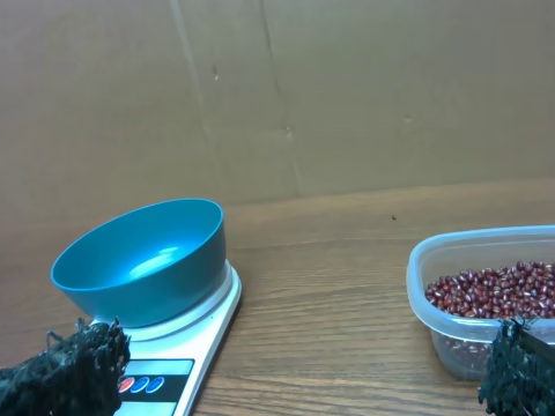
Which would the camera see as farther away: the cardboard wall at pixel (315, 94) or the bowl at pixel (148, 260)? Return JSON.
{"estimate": "cardboard wall"}

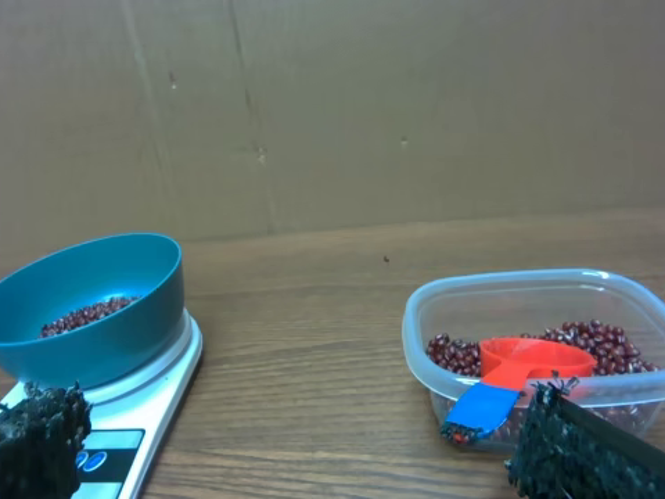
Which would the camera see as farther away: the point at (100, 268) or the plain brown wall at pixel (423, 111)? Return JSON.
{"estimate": "plain brown wall at pixel (423, 111)"}

